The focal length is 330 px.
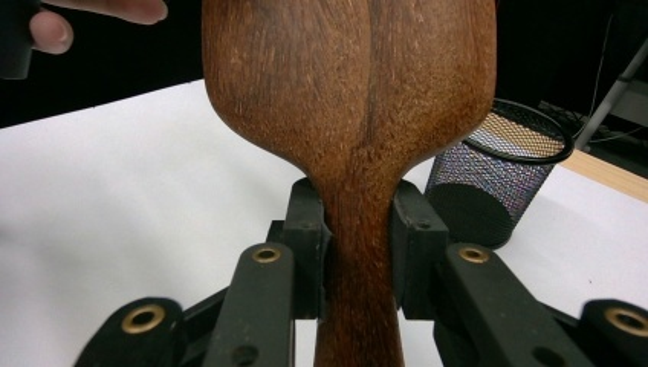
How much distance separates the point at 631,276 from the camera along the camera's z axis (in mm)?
265

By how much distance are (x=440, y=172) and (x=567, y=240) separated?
138 millimetres

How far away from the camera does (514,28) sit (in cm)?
148.7

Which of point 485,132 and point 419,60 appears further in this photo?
point 485,132

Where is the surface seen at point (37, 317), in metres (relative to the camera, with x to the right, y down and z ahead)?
(-0.187, 0.088, 0.215)

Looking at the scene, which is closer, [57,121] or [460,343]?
[460,343]

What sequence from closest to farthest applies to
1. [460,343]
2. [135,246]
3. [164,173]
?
1. [460,343]
2. [135,246]
3. [164,173]

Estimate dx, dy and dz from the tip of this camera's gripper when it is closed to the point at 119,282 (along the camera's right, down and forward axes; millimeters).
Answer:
(-156, 65, 126)

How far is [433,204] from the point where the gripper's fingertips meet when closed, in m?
0.186

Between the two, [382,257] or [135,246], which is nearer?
[382,257]

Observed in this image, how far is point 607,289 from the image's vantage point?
0.254 metres

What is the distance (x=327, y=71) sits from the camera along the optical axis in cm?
7.0

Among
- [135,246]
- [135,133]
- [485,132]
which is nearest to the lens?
[135,246]

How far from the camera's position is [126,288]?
0.234 m

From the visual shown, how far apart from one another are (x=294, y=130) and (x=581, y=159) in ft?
1.595

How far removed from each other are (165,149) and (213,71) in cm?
32.6

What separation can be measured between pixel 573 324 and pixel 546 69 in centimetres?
166.4

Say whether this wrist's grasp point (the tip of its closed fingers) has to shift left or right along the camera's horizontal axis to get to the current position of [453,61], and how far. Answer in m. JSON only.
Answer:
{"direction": "right", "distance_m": 0.019}

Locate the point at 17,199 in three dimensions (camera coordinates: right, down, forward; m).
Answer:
(-0.271, 0.015, 0.293)

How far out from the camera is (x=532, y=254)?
0.276 m

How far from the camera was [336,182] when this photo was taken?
0.074 meters

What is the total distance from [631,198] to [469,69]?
0.390m

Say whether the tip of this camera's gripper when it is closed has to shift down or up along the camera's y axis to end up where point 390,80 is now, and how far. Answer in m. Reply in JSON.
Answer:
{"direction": "up", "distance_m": 0.028}

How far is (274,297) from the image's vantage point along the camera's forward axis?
5.4cm

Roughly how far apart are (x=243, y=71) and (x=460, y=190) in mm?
217

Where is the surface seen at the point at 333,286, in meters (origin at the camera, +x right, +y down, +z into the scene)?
(0.002, 0.024, 0.077)

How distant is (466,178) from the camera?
24.0 centimetres
